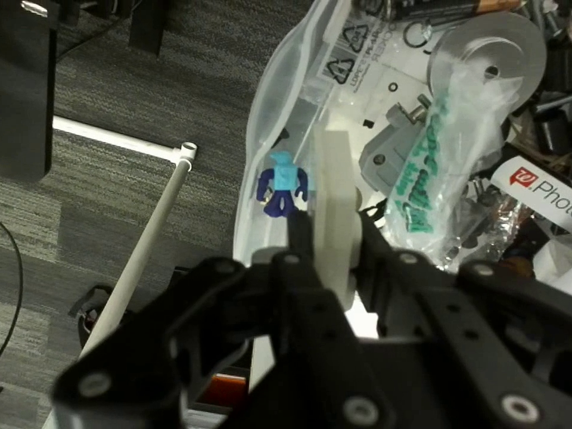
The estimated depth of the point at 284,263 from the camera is 12.7 cm.
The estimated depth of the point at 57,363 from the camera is 168.7 cm.
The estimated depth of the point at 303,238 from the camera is 14.6 cm.
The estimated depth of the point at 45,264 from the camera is 142.8 cm.
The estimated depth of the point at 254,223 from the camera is 21.6 cm.
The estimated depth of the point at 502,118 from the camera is 19.5 cm.
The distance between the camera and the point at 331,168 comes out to 14.9 cm.
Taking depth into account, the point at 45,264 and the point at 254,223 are 146.2 cm apart.
